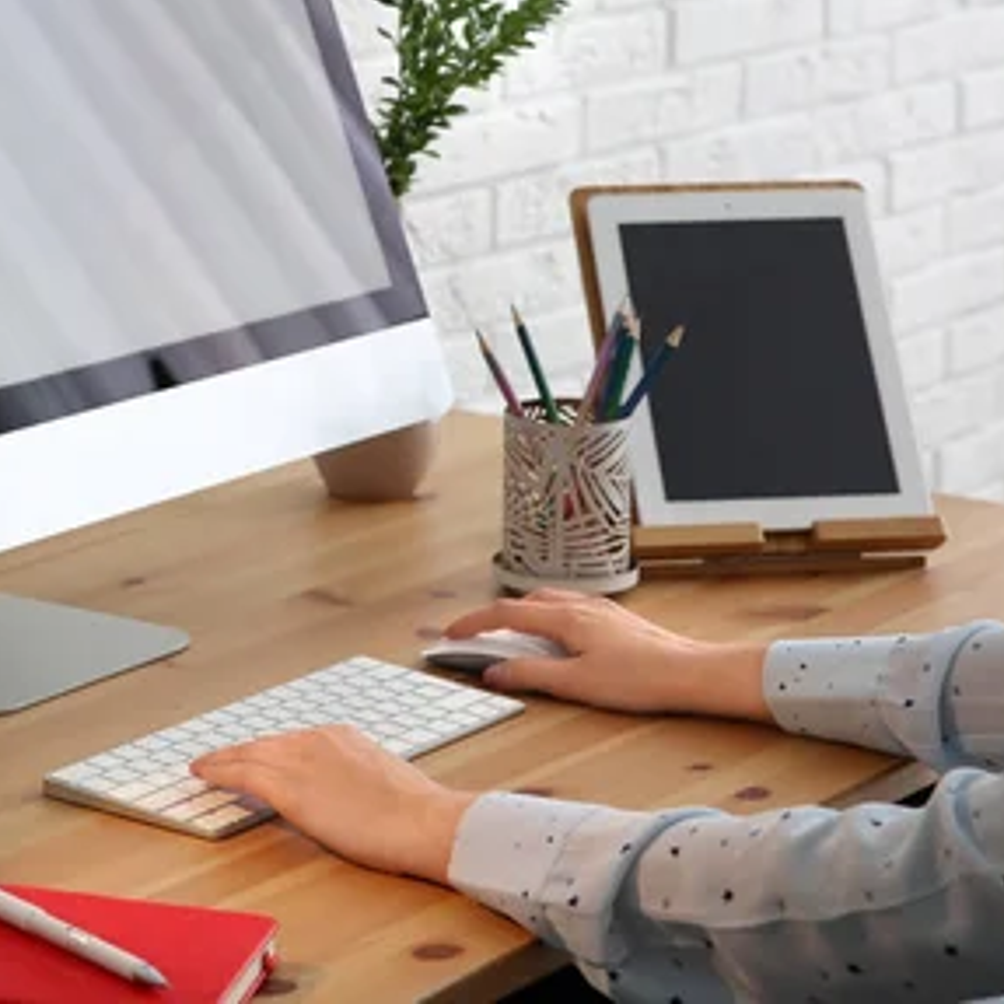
width across the tablet at column 757, row 355	21 cm.
